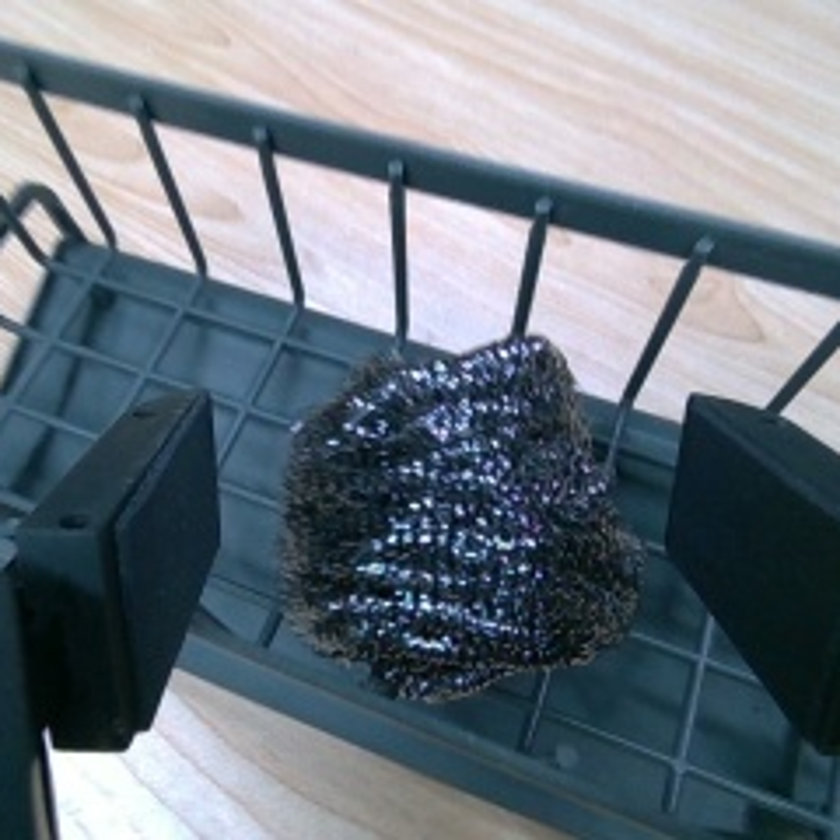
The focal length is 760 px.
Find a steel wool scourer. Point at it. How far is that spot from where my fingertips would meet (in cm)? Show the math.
Where the fingertips would meet: at (443, 478), depth ≈ 11.2 cm
Steel wool scourer: at (456, 516), depth ≈ 10.4 cm
Forward = object depth − fingertip depth = 10.4 − 11.2 = -0.8 cm
Right of the fingertips ≈ 0.1 cm
Down from the fingertips ≈ 0.5 cm
Straight-line distance = √(forward² + right² + down²) = √((-0.8)² + 0.1² + 0.5²) = 0.9 cm
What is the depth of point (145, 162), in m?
0.28
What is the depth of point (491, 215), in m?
0.26
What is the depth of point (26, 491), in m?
0.19
